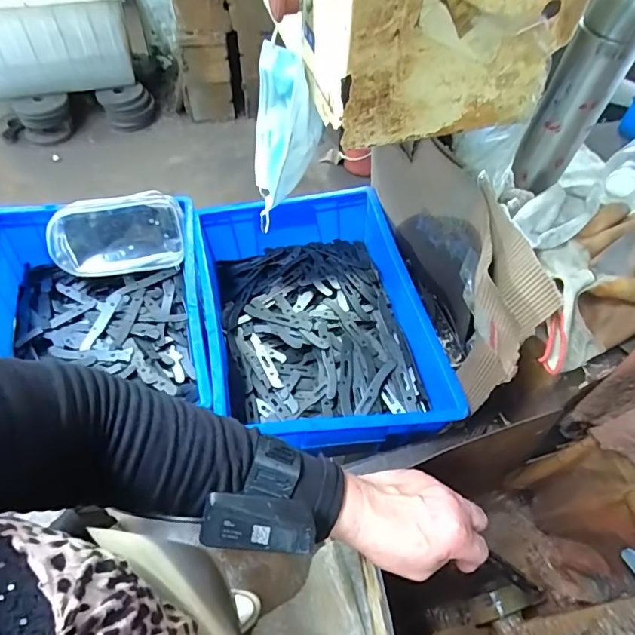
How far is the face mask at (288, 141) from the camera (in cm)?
50.5
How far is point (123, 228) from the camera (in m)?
0.713
